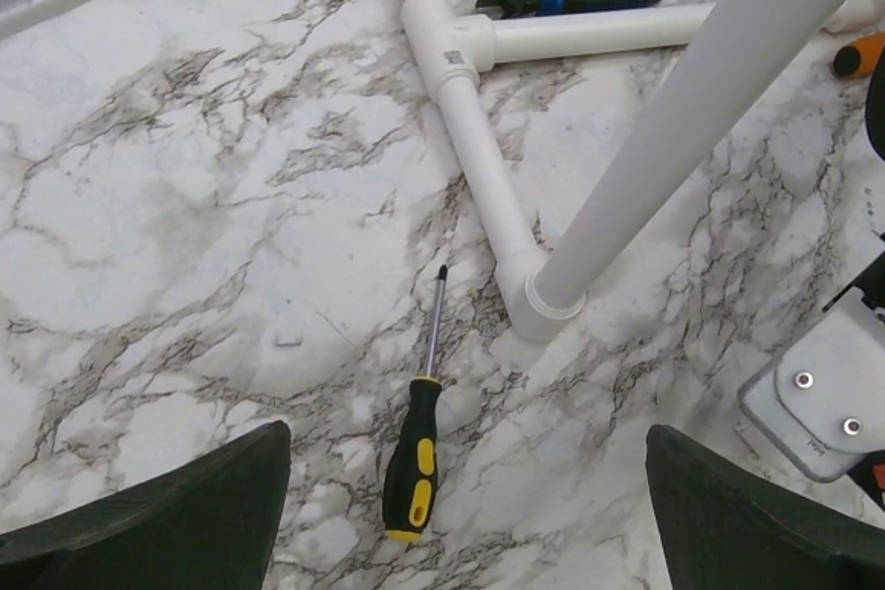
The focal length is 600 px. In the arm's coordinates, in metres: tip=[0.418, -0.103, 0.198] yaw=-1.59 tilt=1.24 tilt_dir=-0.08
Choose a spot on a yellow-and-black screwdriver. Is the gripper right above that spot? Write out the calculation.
Yellow-and-black screwdriver: at (413, 470)
Going straight down, the gripper lands at: (425, 512)
Error right in the image ≈ -0.007 m
Error up in the image ≈ 0.020 m
Image right, in the arm's axes = (cos(yaw), sin(yaw)) = (cos(-1.59), sin(-1.59)) = (-0.019, -1.000)
Image up, in the arm's axes = (-sin(yaw), cos(yaw)) = (1.000, -0.019)
Move = error right · image right + error up · image up = -0.007 · (-0.019, -1.000) + 0.020 · (1.000, -0.019) = (0.020, 0.007) m
Target = tip + move = (0.418, -0.103) + (0.020, 0.007) = (0.438, -0.096) m
Length of the move = √(0.020² + 0.007²) = 0.021 m
Lined up (within 0.02 m)? 0.021 ≥ 0.02, so no
